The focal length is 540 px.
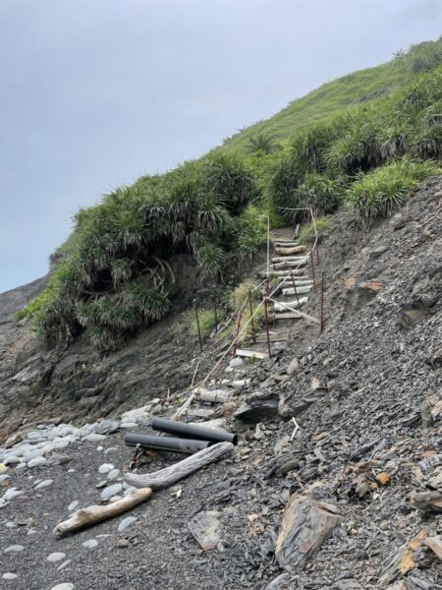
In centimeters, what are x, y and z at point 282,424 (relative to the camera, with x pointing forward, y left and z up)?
(518, -59, -125)

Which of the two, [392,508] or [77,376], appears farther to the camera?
[77,376]

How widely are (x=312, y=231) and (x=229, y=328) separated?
286 centimetres

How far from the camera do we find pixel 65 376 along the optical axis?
11.9m

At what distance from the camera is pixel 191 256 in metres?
12.4

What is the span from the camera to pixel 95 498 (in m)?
5.34

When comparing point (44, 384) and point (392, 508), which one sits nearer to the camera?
point (392, 508)

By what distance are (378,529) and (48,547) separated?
119 inches

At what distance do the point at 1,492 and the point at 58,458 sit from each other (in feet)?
2.45

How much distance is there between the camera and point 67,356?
1237 cm

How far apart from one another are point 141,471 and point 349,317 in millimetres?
3100

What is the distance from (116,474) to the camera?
573 cm

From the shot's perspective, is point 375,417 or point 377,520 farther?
point 375,417

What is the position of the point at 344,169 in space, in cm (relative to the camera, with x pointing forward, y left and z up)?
(1173, -270, 274)

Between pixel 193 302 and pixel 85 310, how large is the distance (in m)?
2.49

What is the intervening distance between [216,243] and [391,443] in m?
8.72

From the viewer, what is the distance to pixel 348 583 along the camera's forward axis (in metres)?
2.53

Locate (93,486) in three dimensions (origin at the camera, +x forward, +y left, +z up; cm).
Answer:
(564, 134, -201)

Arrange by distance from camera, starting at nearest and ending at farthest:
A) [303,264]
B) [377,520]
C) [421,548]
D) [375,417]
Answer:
[421,548] → [377,520] → [375,417] → [303,264]

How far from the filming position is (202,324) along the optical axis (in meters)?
10.6

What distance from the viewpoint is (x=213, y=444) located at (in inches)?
209

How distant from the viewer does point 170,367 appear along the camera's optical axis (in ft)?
33.0

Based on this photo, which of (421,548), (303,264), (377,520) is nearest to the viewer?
(421,548)
